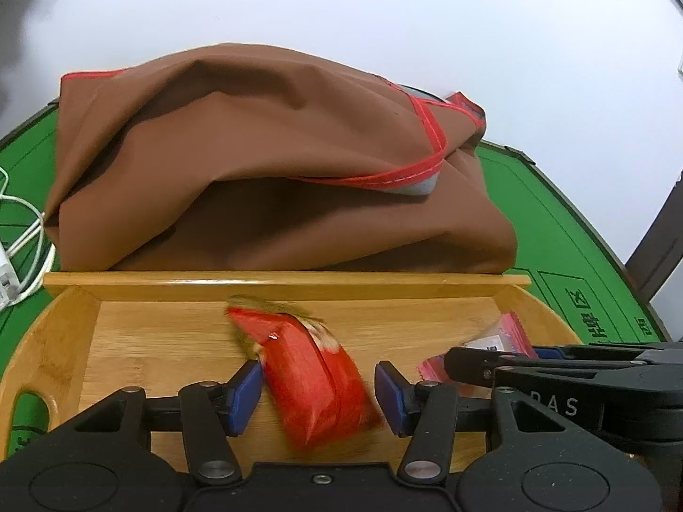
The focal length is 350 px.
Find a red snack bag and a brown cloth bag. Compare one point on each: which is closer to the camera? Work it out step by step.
Red snack bag: pixel (319, 394), depth ≈ 13.7 cm
Brown cloth bag: pixel (223, 157), depth ≈ 15.8 cm
Compare the depths: 13.7 < 15.8
Closer: red snack bag
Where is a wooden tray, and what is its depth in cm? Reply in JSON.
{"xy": [154, 331], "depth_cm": 18.7}
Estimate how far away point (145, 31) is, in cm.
44.3
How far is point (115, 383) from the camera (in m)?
0.159
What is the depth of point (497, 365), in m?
0.144
